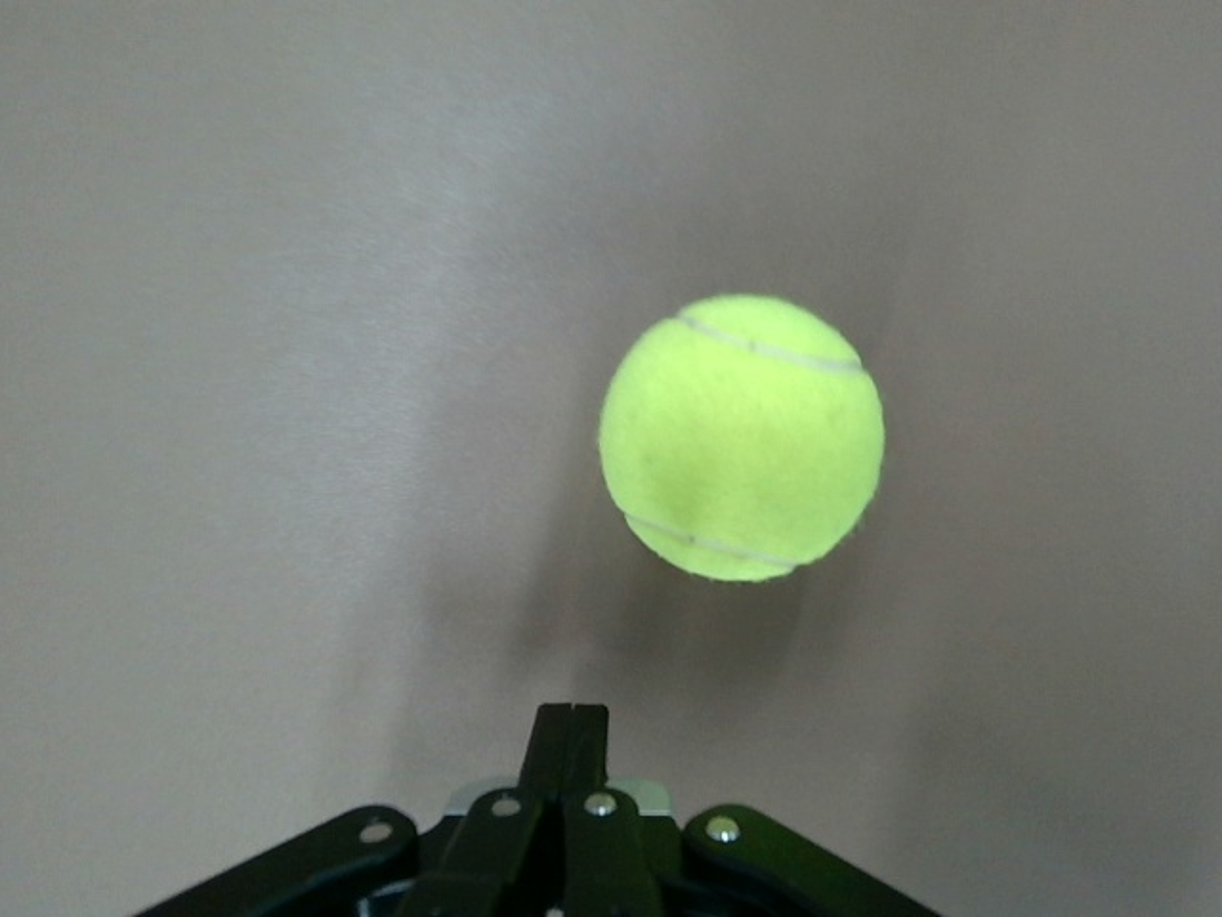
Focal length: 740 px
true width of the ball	6.4 cm
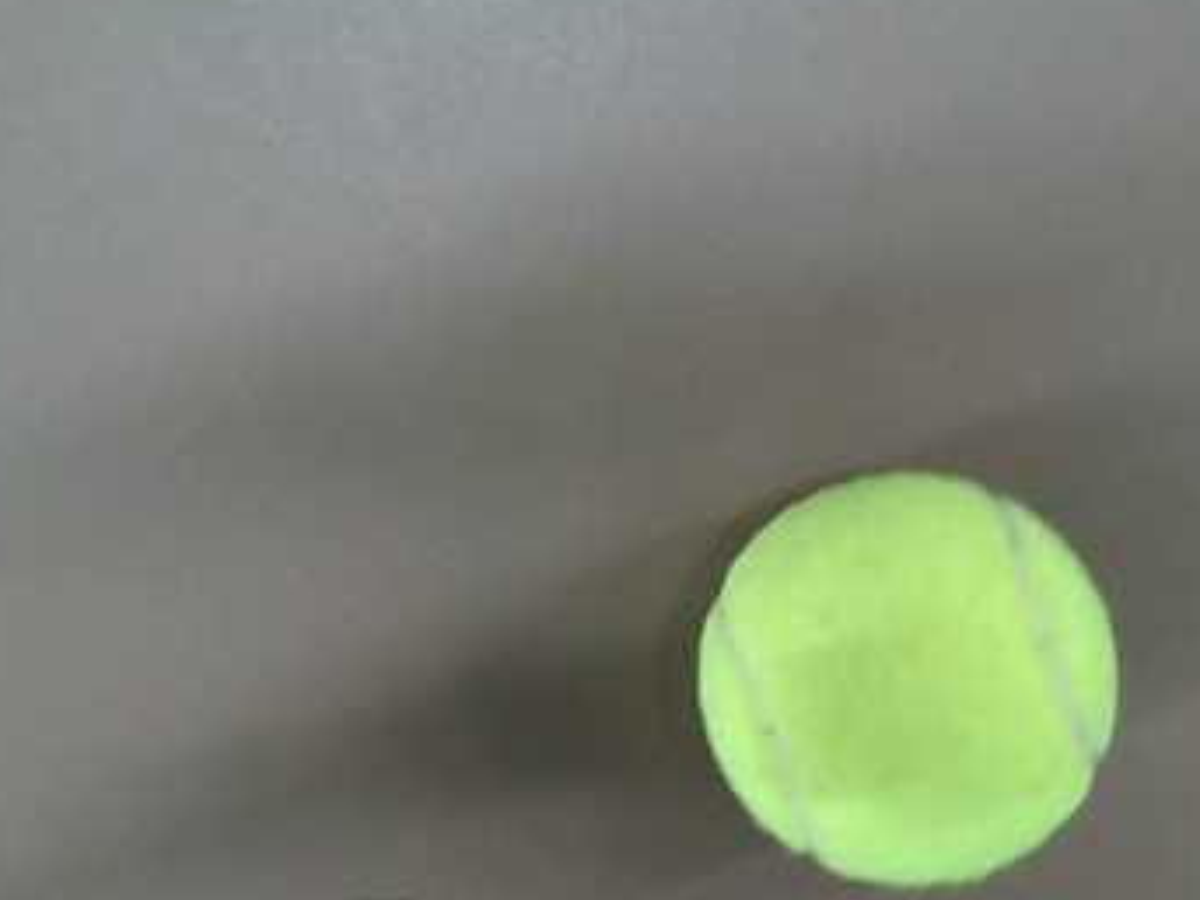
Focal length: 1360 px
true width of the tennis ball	6.4 cm
